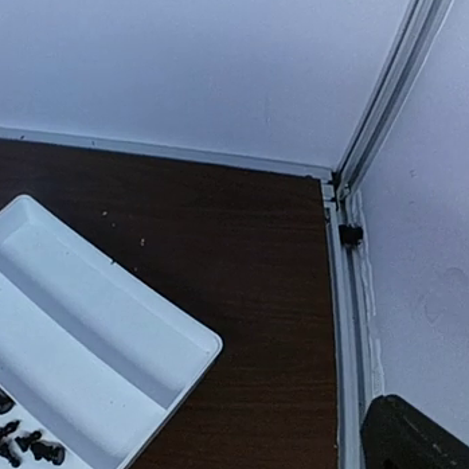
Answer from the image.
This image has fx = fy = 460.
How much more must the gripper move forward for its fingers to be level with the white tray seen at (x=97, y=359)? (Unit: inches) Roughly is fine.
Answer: 10 inches
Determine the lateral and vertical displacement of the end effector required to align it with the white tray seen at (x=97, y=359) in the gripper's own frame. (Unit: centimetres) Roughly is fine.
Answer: 7 centimetres to the left, 23 centimetres down
